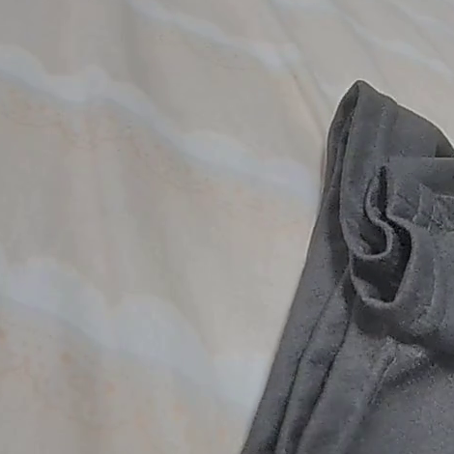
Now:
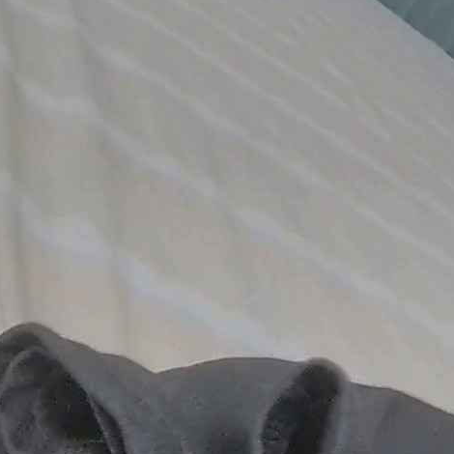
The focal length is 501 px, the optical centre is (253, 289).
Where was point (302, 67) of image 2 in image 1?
out of view
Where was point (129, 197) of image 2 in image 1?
[387, 71]
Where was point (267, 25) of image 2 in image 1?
out of view
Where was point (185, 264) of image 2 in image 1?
[451, 122]
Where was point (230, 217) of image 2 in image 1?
out of view
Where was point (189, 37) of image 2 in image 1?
out of view
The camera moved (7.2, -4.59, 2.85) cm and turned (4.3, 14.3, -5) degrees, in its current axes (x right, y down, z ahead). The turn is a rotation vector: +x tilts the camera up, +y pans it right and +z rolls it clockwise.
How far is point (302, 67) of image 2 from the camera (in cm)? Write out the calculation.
Same point in image 1: out of view, so can't triangulate
Estimated depth ≈ 45.9 cm
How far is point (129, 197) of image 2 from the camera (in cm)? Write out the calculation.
Same point in image 1: (387, 71)
Lens distortion: too large to triangulate
Estimated depth ≈ 22.7 cm
